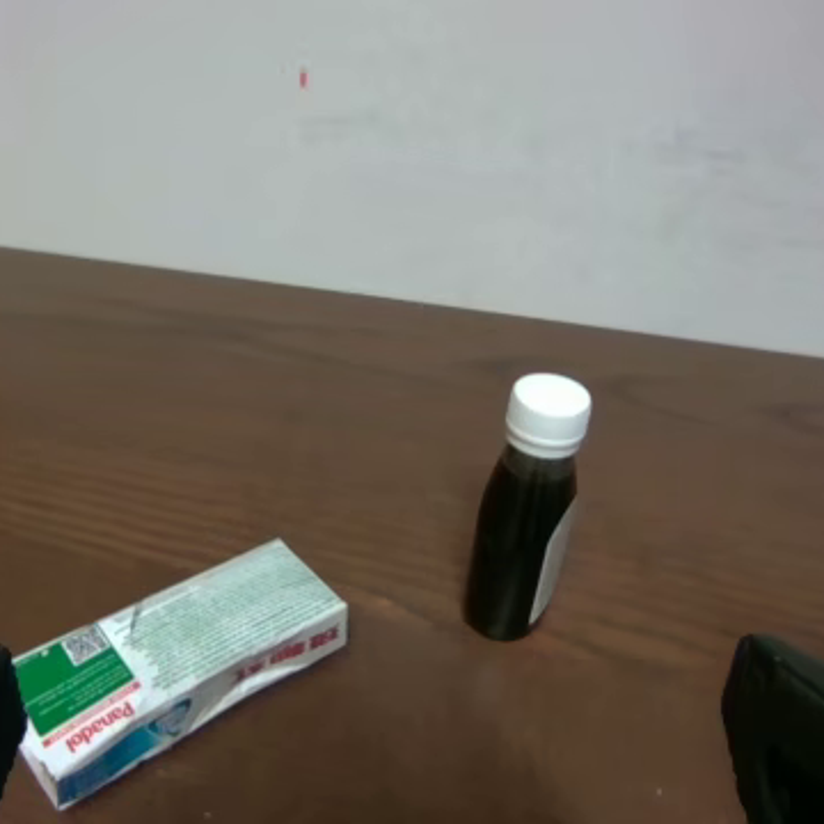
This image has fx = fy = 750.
Please work out how wide the white cap at [548, 413] is. Answer in a sentence.
Answer:
The real-world width of the white cap at [548, 413] is close to 28 mm.
How far off is the white cap at [548, 413] from whoever took this picture? Answer in a sentence.
Answer:
From where the picture was taken, the white cap at [548, 413] is about 267 mm away.
